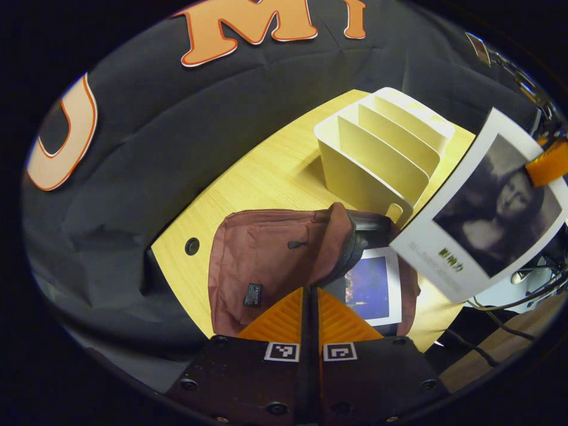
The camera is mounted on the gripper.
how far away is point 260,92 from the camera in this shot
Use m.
0.414
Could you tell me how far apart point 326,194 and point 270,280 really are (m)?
0.274
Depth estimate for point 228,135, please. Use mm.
464
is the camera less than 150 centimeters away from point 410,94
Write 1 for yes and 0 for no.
1
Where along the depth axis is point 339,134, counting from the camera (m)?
0.381
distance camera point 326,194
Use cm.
47.0
